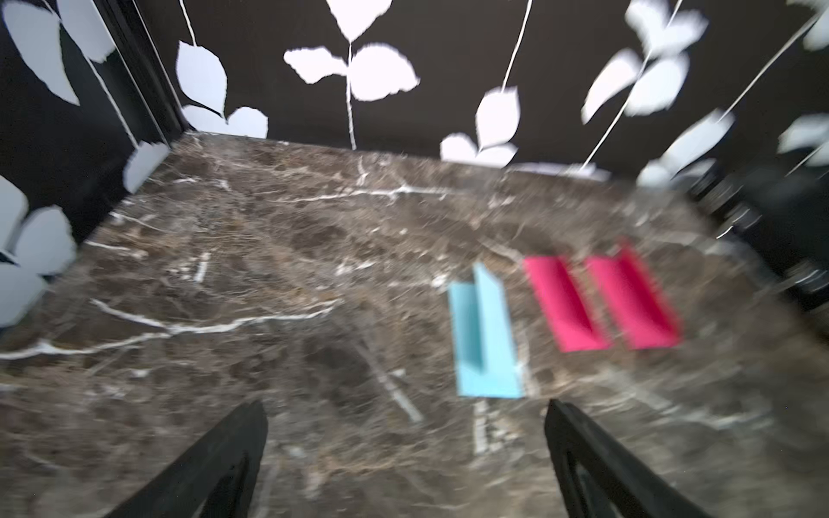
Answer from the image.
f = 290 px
> How far is the blue paper seen at x=482, y=330 from me, looking through this camera (mm)?
Roughly 301 mm from the viewpoint.
> Could you estimate how far the pink paper seen at x=577, y=333 is from the camera (mm)?
Somewhere near 310 mm.
> Does the blue paper seen at x=482, y=330 have a width larger than 50 mm?
Yes.
> Guess the length of the blue paper seen at x=482, y=330. (in mm)
close to 112 mm
